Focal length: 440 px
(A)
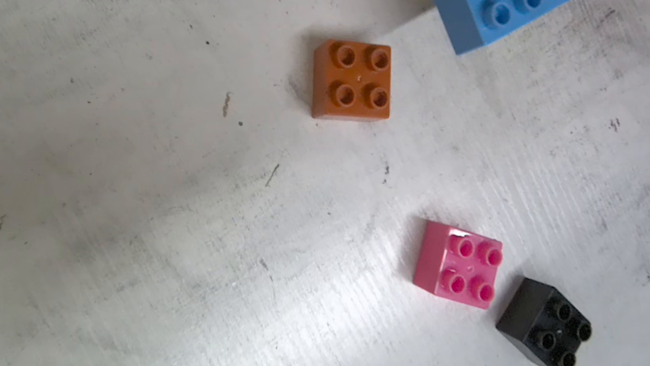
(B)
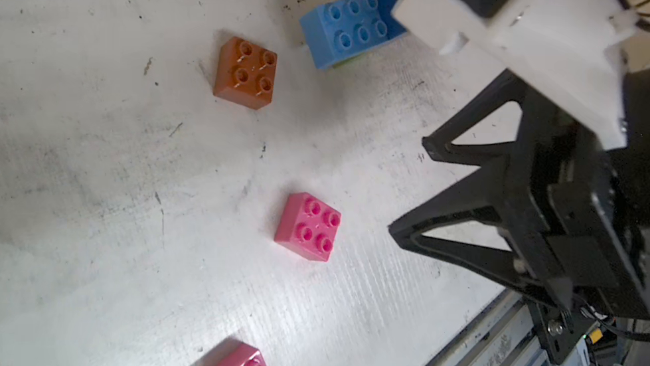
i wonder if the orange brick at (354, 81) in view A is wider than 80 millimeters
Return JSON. {"value": false}
